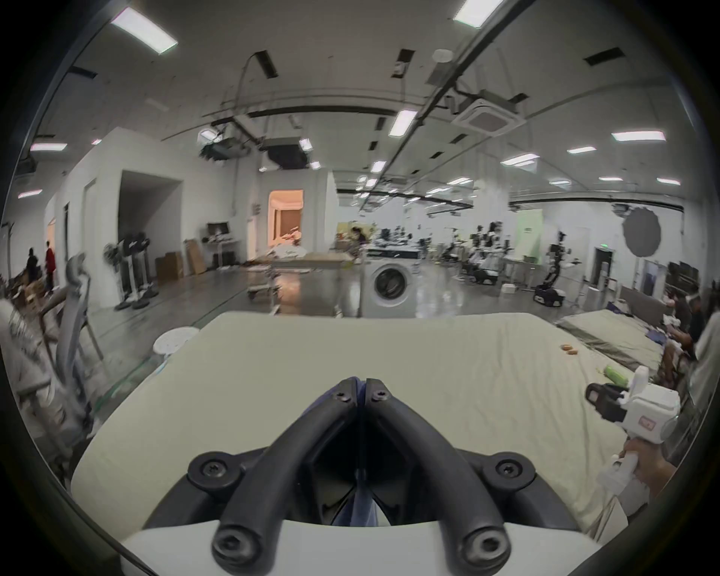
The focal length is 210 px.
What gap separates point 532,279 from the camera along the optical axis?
430.2 cm

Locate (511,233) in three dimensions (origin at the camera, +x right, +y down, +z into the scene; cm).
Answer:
(539.4, -197.9, 619.0)

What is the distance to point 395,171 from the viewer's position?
833.6cm

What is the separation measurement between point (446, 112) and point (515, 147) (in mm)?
3398

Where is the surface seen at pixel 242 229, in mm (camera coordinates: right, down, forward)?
(-3577, -1787, 5676)

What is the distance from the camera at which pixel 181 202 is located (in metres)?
3.532

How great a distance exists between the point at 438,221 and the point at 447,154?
3.406m

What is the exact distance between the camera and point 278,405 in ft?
1.532

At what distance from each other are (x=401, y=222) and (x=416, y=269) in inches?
252.07

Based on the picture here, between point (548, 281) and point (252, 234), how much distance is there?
7953mm

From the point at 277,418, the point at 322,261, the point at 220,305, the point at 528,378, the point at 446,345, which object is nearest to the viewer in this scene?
the point at 277,418

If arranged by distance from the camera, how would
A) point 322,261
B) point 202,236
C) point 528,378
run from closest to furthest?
1. point 528,378
2. point 322,261
3. point 202,236

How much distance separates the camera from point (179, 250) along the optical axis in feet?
12.431

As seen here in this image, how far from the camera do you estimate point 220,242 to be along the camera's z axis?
15.788ft

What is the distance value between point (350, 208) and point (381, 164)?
216.2 cm

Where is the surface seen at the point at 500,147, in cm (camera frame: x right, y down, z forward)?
(500.0, -506.9, 541.7)

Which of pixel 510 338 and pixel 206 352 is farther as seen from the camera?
pixel 510 338

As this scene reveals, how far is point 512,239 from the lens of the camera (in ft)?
19.625

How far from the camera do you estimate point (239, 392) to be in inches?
19.06

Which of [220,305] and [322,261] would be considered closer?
[322,261]

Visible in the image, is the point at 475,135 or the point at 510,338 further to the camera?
the point at 475,135

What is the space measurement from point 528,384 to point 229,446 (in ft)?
2.904

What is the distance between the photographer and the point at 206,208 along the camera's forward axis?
4.503 meters
